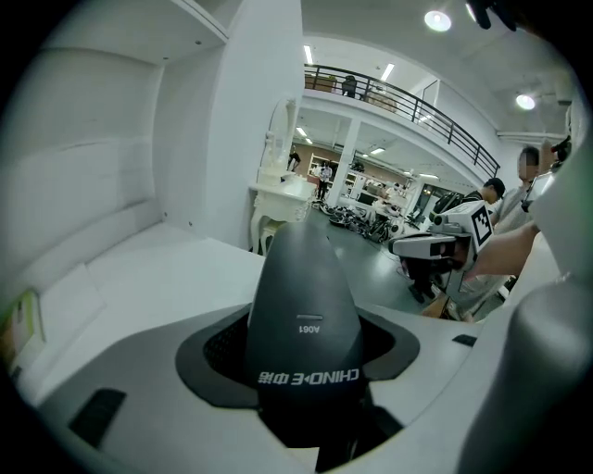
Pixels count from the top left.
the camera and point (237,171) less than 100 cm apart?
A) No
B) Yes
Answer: B
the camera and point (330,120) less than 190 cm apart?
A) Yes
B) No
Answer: B
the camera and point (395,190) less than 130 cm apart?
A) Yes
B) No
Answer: B
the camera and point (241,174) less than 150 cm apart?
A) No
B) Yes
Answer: B
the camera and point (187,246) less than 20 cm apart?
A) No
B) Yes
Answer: A
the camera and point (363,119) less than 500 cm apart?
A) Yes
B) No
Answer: A
